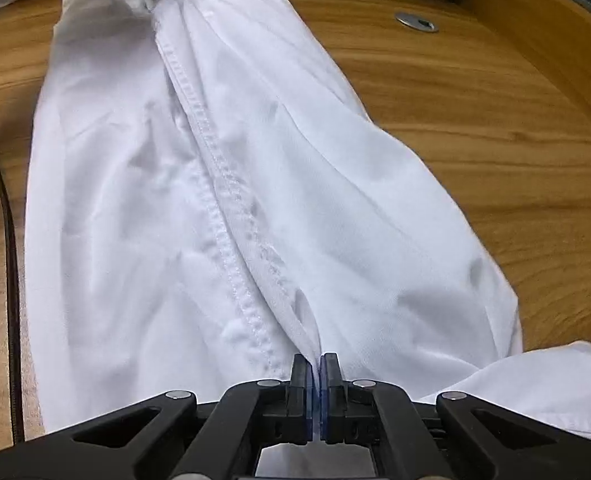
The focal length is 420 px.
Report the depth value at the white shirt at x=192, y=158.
198 mm.
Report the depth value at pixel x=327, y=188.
183 mm.
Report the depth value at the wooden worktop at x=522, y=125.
335 mm.
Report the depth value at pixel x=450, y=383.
142 mm.
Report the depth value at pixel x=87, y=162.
185 mm.
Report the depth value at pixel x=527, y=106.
366 mm.
